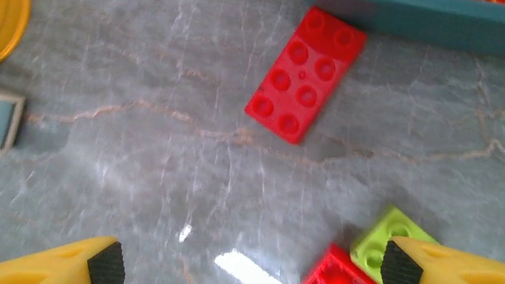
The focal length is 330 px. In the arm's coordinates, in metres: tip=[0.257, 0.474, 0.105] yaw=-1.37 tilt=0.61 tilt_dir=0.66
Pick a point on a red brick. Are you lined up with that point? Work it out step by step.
Red brick: pixel (306, 76)
Going straight down, the gripper lands at: (299, 207)
Gap right in the picture ≈ 0.007 m
Gap up in the picture ≈ 0.067 m
Picture right, in the arm's axes = (cos(yaw), sin(yaw)) = (cos(-1.37), sin(-1.37)) = (0.199, -0.980)
Picture up, in the arm's axes = (-sin(yaw), cos(yaw)) = (0.980, 0.199)
Move = gap right · picture right + gap up · picture up = 0.007 · (0.199, -0.980) + 0.067 · (0.980, 0.199) = (0.067, 0.006) m
New position = tip + move = (0.257, 0.474) + (0.067, 0.006) = (0.324, 0.480) m
Distance to move = √(0.067² + 0.006²) = 0.067 m
Lined up (within 0.02 m)? 0.067 ≥ 0.02, so no
